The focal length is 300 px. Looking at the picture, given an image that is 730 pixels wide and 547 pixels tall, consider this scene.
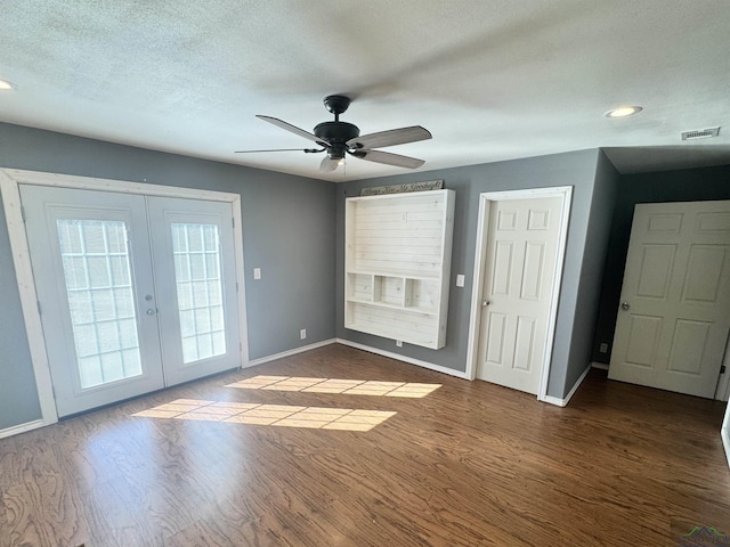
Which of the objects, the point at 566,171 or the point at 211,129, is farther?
the point at 566,171

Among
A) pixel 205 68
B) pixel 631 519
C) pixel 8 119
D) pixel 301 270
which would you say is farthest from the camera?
pixel 301 270

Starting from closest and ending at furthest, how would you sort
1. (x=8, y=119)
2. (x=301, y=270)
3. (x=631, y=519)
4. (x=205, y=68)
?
1. (x=205, y=68)
2. (x=631, y=519)
3. (x=8, y=119)
4. (x=301, y=270)

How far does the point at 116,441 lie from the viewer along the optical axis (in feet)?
7.80

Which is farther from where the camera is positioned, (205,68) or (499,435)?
(499,435)

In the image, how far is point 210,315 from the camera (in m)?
3.43

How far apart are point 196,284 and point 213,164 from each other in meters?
1.31

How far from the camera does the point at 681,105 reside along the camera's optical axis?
1.73 m

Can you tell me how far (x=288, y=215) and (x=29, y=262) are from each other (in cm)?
239

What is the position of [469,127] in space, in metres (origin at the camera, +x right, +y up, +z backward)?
(0.75, 1.05, -2.17)

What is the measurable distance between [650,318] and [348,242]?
147 inches

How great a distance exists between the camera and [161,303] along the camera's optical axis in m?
3.03

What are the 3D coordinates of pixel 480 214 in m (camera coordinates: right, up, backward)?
(1.26, 0.64, -3.30)

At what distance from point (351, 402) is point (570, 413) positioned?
82.7 inches

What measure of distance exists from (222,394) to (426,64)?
3.31 metres

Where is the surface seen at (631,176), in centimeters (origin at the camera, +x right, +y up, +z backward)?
(323, 118, -367)

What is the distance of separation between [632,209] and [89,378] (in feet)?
19.9

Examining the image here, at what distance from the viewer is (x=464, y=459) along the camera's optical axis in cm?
226

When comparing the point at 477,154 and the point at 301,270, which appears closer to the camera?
the point at 477,154

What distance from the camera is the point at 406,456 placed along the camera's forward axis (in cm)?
229

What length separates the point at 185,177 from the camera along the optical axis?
3.09 metres

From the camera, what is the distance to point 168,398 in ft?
9.95

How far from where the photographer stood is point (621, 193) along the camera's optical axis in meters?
3.76
